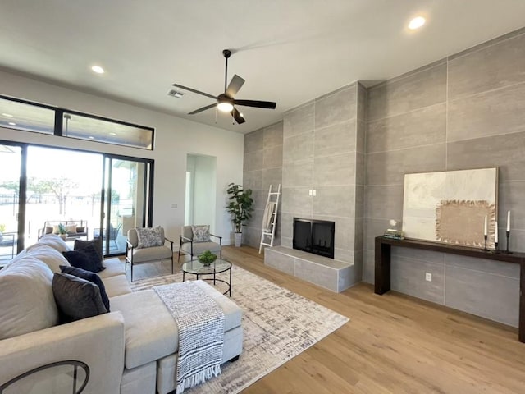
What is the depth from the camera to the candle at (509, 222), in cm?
255.2
